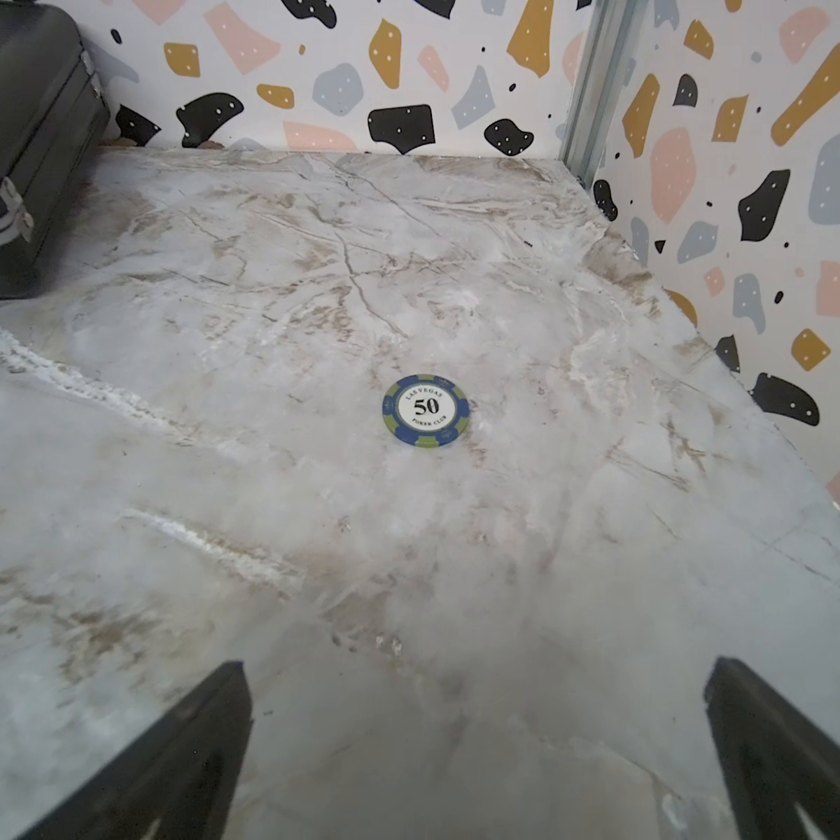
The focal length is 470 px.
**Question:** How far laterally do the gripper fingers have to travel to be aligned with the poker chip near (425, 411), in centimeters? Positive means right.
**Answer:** -2.8

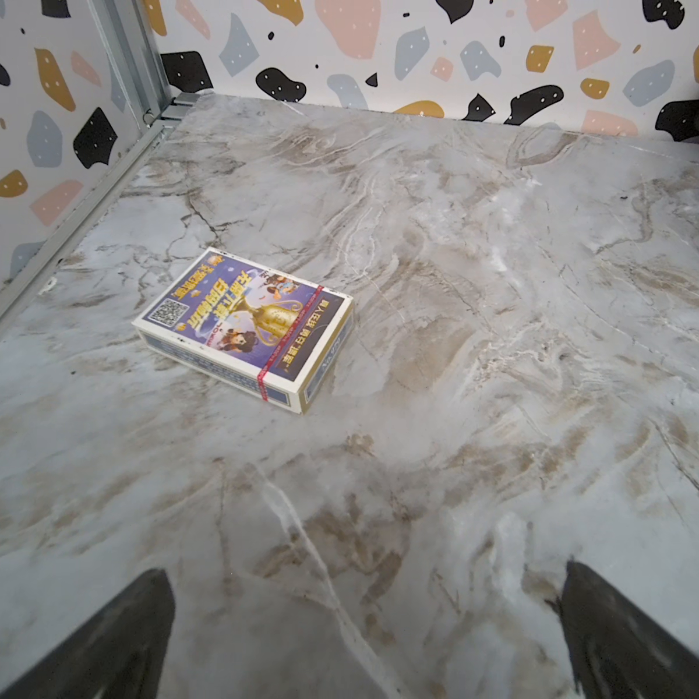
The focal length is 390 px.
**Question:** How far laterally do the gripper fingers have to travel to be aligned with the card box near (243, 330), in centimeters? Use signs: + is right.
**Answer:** -5.6

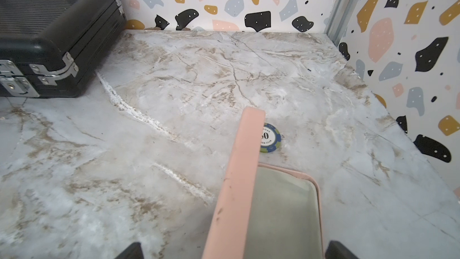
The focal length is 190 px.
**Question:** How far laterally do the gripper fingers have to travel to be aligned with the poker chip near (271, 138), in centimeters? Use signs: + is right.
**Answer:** +3.8

